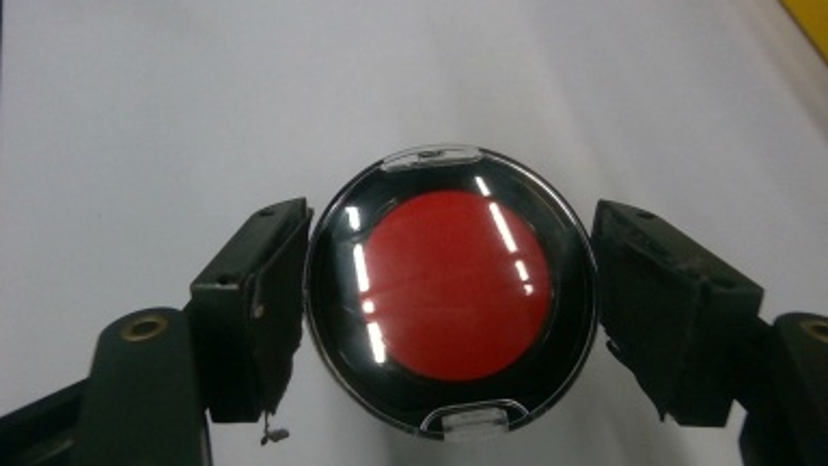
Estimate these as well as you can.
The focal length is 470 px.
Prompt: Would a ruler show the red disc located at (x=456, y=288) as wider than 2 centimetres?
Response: yep

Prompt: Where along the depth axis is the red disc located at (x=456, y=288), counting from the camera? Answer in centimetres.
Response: 8.2

